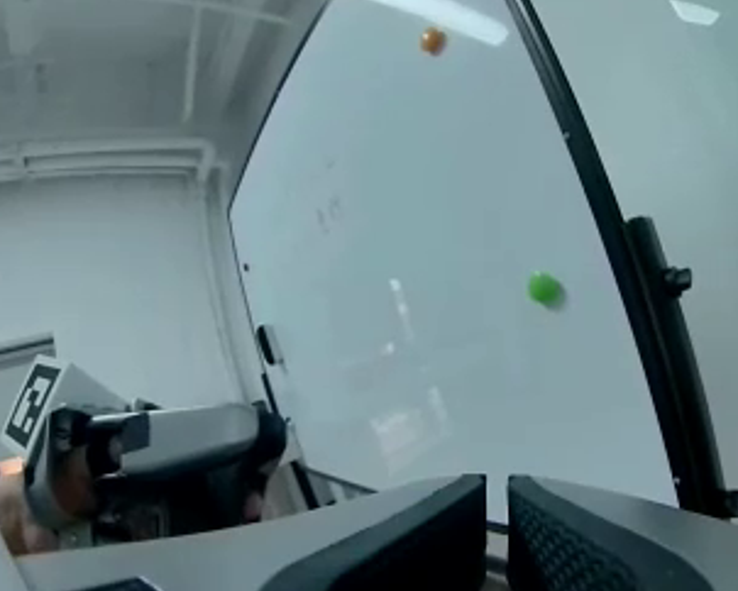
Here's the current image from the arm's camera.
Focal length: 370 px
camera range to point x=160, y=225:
279 centimetres
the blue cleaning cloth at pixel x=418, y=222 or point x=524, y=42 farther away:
Not in the image
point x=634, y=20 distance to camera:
55 centimetres
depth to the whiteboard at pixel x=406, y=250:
48 centimetres
